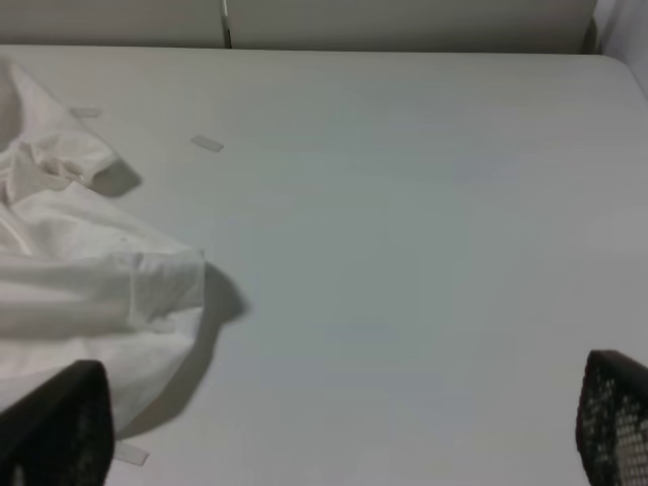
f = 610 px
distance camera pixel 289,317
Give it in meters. around 0.441 meters
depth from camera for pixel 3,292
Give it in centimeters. around 41.6 centimeters
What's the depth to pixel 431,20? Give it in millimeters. around 688 millimeters
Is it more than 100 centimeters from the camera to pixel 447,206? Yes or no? no
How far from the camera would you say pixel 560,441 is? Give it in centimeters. around 38.2 centimeters
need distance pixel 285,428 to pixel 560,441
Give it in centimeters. around 16.9 centimeters
